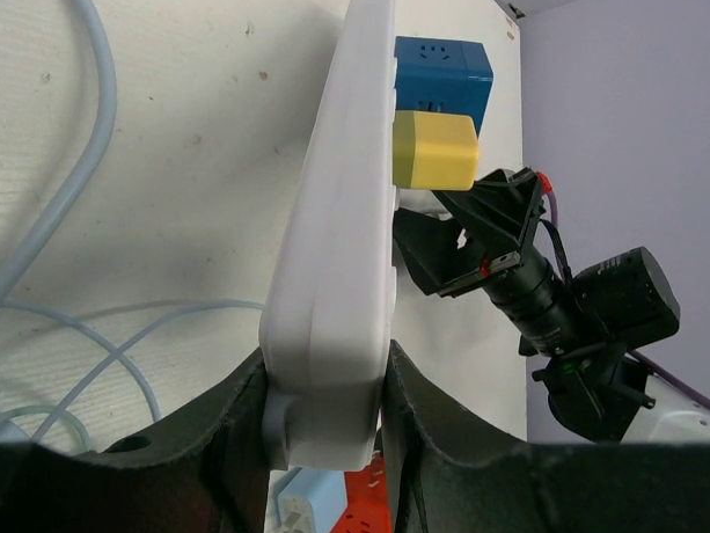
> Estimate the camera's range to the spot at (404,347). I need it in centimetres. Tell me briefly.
Close to 42.7 cm.
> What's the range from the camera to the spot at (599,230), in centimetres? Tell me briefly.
70.1 cm or so.
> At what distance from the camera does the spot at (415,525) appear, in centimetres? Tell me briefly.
Looks like 7.1 cm.
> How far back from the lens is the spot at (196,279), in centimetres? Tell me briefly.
Maybe 25.0 cm.
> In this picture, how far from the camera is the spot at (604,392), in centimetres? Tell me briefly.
Depth: 37.3 cm.
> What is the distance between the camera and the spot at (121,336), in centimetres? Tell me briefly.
21.8 cm.
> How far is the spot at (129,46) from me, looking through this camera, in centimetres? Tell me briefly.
I'd say 22.0 cm.
